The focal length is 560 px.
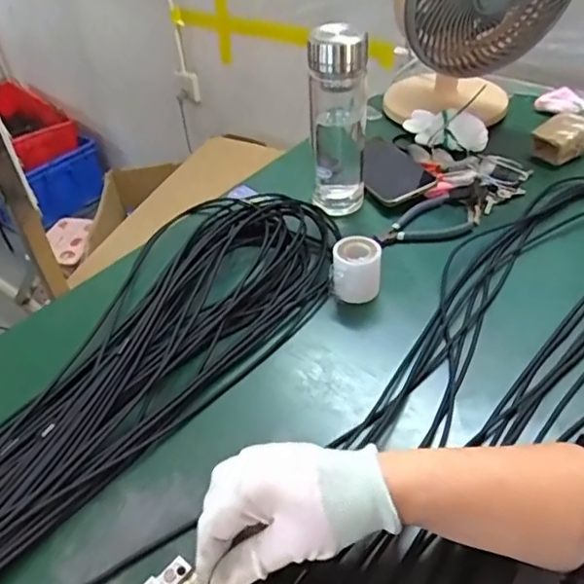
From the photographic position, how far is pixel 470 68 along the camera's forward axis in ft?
2.527

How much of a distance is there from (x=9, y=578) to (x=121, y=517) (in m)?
0.081

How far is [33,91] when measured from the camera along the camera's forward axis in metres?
2.024

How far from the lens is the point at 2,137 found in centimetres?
96.7

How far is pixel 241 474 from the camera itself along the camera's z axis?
35.0 centimetres

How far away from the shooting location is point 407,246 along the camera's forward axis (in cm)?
64.0

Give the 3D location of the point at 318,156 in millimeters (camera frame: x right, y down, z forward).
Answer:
(32, -162, 675)

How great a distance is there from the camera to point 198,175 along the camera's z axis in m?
1.527

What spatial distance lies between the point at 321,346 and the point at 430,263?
0.539ft

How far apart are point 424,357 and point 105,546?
12.17 inches

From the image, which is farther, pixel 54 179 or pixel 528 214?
pixel 54 179

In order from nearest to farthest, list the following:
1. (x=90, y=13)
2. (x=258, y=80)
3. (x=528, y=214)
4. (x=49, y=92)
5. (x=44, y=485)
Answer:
(x=44, y=485), (x=528, y=214), (x=258, y=80), (x=90, y=13), (x=49, y=92)

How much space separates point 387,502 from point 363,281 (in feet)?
0.877

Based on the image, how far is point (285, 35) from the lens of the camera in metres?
1.304

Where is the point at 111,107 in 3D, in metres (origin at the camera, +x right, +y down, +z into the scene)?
(-0.597, -0.609, 1.865)

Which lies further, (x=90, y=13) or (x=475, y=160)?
(x=90, y=13)

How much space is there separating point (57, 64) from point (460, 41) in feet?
5.169

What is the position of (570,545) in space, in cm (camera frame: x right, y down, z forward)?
(16.6, 15.1, 33.6)

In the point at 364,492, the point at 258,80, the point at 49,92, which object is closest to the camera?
the point at 364,492

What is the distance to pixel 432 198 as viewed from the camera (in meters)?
0.703

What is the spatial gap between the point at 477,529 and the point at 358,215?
42.5 centimetres

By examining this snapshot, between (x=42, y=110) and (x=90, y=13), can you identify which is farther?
(x=42, y=110)

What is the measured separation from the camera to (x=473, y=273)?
59.4 cm
